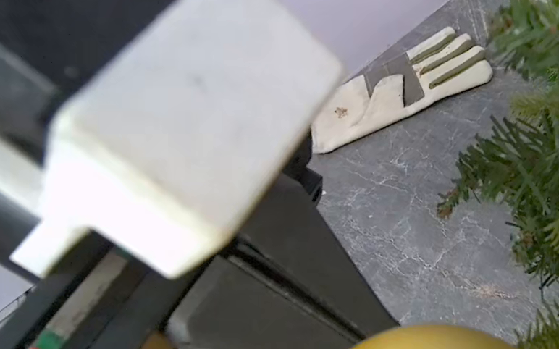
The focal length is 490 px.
the depth at the spot at pixel 431,21? (Unit: mm) A rough figure will do. Return JSON. Answer: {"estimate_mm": 741}
Which one is deeper in the image, the spot at pixel 377,110 or the spot at pixel 478,111? Return JSON. Answer: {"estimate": "spot at pixel 377,110"}
What's the 3D distance the spot at pixel 499,287 to the spot at pixel 431,21? (Unit: mm) A rough figure will do. Return JSON. Answer: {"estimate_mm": 472}
Is the gap between the camera and the spot at pixel 543,7 smaller than 60 millimetres? Return JSON. Answer: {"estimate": false}
Which lies at a shorter distance from the camera: the spot at pixel 555,332 or the spot at pixel 499,287? Return JSON. Answer: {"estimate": "spot at pixel 555,332"}
How far does the camera sit from the spot at pixel 552,115? (Unit: mm) A rough figure will do. Return JSON. Answer: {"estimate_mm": 153}
